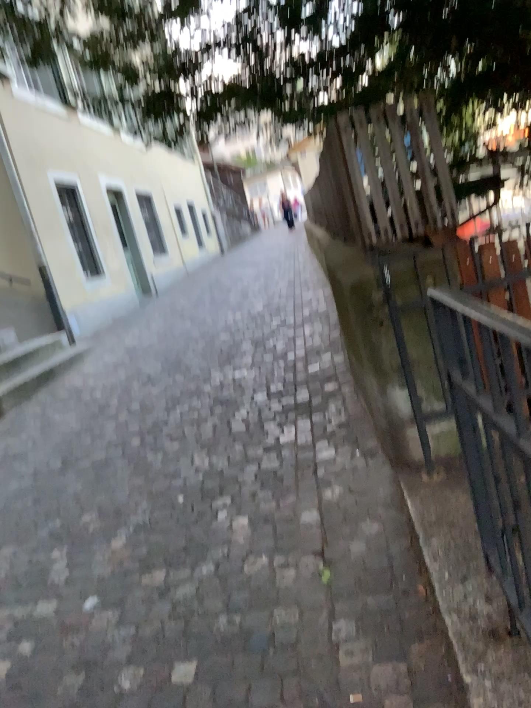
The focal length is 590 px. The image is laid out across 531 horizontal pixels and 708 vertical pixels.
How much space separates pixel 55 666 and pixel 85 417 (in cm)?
231

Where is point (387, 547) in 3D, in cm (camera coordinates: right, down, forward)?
(46, 75, 219)

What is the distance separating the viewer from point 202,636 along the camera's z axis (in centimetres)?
196

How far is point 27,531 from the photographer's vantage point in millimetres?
2928

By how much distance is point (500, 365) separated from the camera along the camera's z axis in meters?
1.12

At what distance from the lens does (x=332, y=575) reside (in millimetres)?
2070

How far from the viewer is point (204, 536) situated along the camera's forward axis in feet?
8.38

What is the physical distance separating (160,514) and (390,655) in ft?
4.60

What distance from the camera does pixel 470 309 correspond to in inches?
45.0

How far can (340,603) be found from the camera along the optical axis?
1.94m

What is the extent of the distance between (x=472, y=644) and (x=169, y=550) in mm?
1388

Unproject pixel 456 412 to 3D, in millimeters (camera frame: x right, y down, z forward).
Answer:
(440, 151, 1350)

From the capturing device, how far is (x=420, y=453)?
2.56m

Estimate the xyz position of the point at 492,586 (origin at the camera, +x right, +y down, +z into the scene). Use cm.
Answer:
(59, 62, 153)

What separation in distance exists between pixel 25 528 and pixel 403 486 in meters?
1.88

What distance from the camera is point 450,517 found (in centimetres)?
218
